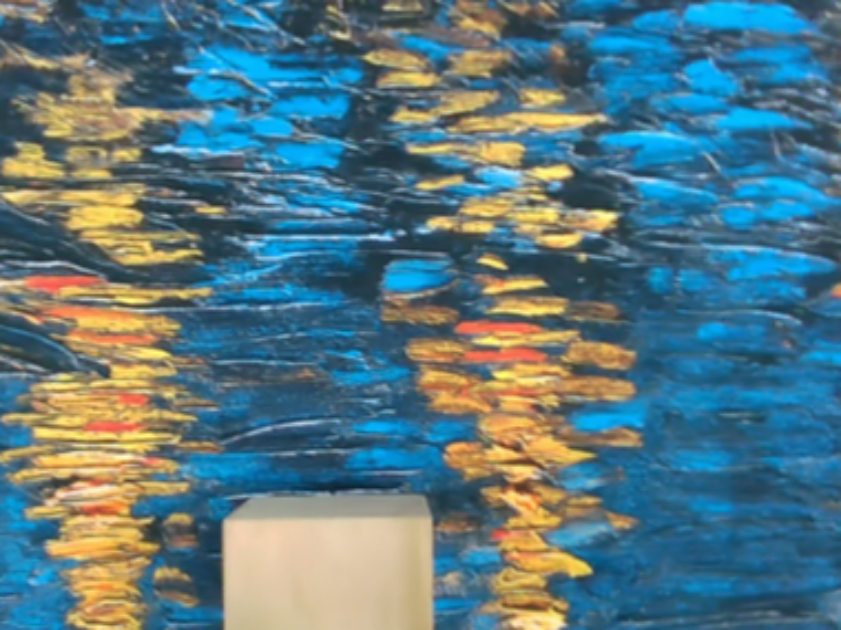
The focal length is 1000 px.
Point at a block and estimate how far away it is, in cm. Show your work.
Position in the image: (326, 555)
Edge pixels: (224, 590), (432, 590)
Size in pixels = 432 - 224 = 208 px
Physical size ≈ 5.8 cm
Distance from the camera = focal length × physical size / size in pixels = 1000 × 5.8 / 208 = 27.9 cm
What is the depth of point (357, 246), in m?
0.334
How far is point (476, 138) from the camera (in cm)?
33.2
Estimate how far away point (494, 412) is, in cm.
33.4
